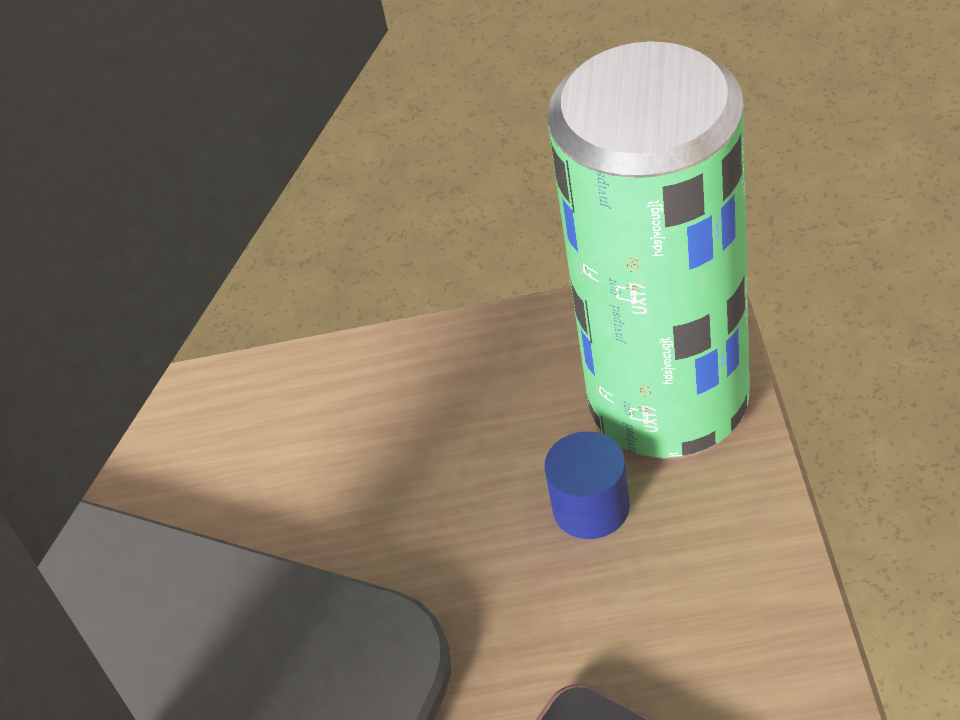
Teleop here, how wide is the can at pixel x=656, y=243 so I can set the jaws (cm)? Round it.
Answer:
5
